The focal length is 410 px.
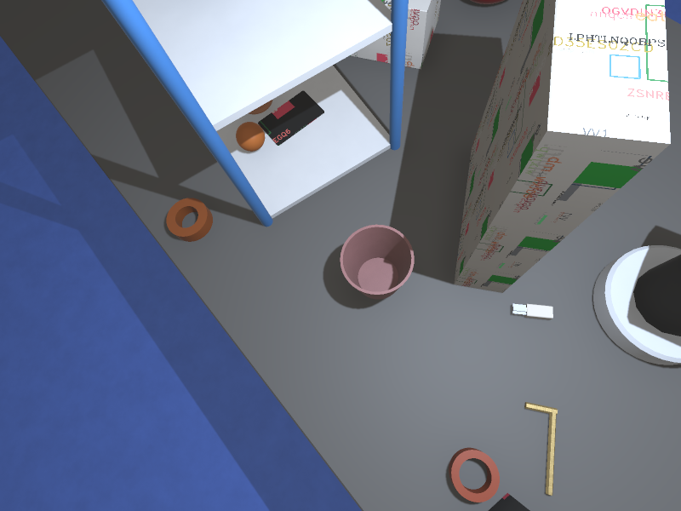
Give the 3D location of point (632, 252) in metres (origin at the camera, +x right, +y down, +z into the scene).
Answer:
(0.328, -0.003, 0.457)

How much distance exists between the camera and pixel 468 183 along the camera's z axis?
523mm

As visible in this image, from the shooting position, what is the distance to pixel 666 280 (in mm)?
389

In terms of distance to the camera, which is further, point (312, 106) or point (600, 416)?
point (312, 106)

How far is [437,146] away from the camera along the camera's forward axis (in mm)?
565

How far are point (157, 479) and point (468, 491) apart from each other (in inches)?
38.64

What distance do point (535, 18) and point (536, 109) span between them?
96 mm

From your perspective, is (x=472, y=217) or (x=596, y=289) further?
(x=596, y=289)

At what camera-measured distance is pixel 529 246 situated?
0.349 meters

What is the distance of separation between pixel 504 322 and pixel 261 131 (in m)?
0.399

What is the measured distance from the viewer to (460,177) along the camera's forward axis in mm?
546

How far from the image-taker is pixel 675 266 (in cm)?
38.4

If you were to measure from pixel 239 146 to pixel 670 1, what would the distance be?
1.694 m

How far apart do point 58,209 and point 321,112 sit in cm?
124.3

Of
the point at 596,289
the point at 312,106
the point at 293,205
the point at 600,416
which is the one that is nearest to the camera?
the point at 600,416

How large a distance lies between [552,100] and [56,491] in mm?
1443

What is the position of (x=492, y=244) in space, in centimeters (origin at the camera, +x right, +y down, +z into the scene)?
(13.5, -0.9, 36.2)

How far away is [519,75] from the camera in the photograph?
1.007ft

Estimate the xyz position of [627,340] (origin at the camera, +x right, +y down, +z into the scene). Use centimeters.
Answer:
(30.4, 9.0, 43.2)

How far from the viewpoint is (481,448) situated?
439mm

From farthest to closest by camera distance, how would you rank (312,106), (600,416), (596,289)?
1. (312,106)
2. (596,289)
3. (600,416)

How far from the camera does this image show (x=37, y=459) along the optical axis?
1.136m

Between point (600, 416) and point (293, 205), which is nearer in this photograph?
point (600, 416)
